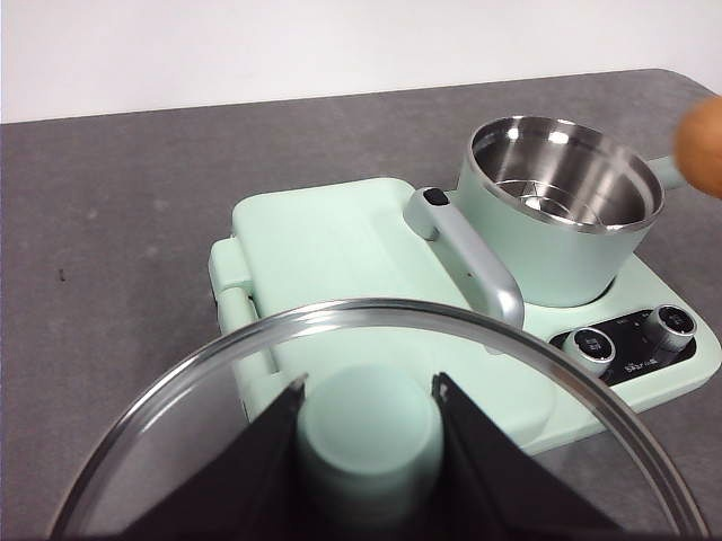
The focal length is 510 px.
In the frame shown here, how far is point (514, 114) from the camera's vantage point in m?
0.77

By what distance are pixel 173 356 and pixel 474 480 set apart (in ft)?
1.23

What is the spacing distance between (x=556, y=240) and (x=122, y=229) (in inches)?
15.74

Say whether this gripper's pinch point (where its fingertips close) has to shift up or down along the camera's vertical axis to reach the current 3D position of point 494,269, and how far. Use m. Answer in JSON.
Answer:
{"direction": "up", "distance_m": 0.030}

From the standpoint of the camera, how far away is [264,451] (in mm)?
86

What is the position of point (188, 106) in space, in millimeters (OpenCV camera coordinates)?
(-238, -218, 679)

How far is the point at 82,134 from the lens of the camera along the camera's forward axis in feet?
1.99

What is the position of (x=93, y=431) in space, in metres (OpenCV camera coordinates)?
(-0.192, 0.112, 0.359)

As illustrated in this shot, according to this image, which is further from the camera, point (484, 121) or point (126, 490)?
point (484, 121)

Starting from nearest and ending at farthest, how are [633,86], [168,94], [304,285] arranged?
[304,285] → [168,94] → [633,86]

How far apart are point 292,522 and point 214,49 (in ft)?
2.17

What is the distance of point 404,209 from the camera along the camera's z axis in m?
0.43

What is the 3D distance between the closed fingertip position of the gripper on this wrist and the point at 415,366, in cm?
11.8

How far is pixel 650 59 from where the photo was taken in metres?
0.95

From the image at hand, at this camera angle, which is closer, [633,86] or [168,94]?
[168,94]

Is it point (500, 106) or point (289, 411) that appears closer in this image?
point (289, 411)

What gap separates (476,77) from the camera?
828mm

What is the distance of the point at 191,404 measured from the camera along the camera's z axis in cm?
16.0

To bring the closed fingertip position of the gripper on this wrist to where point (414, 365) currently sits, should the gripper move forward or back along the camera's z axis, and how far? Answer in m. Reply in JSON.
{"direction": "forward", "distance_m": 0.113}

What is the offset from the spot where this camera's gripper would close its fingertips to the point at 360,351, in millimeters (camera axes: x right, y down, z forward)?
(-5, 1, 75)

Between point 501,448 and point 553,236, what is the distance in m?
0.31

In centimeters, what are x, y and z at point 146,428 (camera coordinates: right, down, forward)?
(-6.5, 4.6, 15.1)

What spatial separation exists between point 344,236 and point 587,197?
233 millimetres

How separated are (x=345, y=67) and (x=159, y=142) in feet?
0.92

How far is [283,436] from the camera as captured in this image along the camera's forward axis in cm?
9.1

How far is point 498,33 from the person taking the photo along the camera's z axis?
78.6 centimetres

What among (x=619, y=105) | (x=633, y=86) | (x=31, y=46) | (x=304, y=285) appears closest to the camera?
(x=304, y=285)
